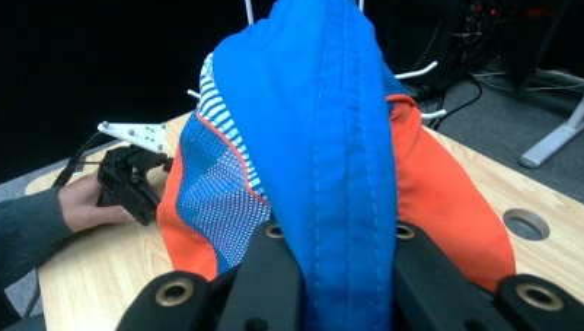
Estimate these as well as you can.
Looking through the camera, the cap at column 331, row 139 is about 3.0 inches away.
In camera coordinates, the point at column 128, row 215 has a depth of 15.9 inches.
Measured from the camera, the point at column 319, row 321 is 2.6 inches away.
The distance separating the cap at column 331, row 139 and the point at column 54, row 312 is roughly 17.0 inches.
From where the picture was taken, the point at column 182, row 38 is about 53.9 inches away.
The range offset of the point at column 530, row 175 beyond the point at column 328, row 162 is 48.8 inches.
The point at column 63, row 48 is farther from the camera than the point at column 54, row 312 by 31.3 inches.
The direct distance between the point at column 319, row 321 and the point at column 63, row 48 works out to 57.1 inches.
